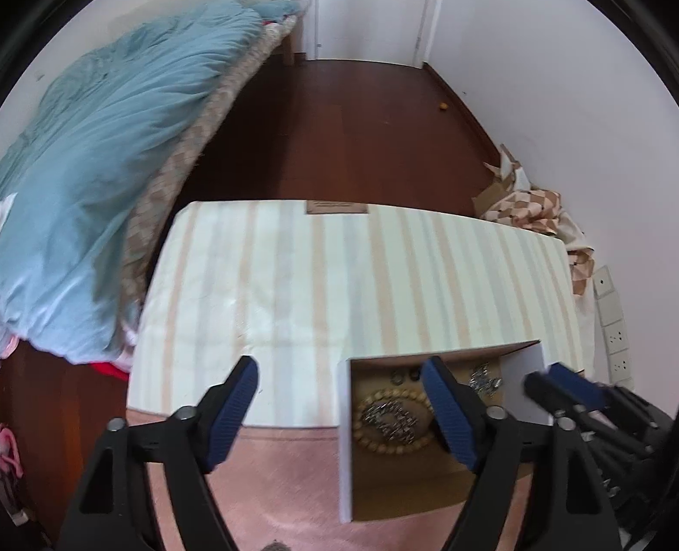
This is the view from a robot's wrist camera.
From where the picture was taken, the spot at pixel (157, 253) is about 39.7 centimetres away.
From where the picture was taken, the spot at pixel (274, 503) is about 17.0 centimetres away.
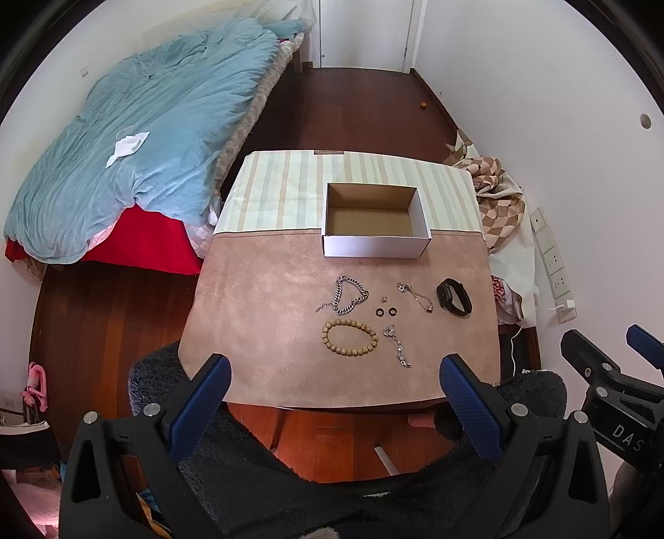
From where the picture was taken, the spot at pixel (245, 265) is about 45.2 centimetres away.
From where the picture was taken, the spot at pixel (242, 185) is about 53.4 centimetres away.
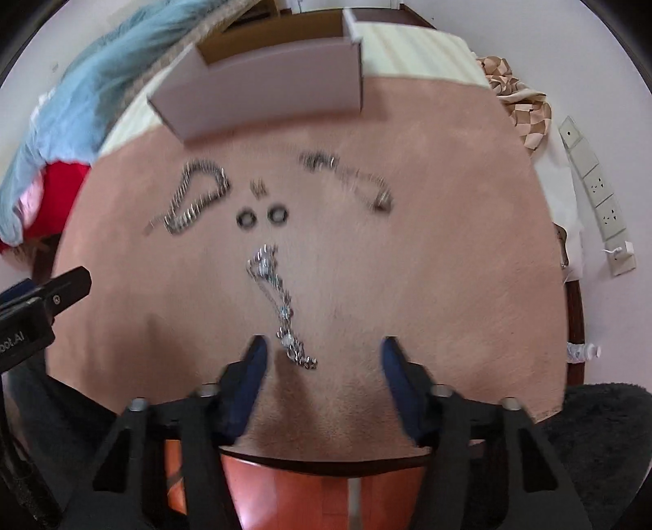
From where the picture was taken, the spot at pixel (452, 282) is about 13.5 centimetres away.
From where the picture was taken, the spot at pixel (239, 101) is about 16.4 centimetres away.
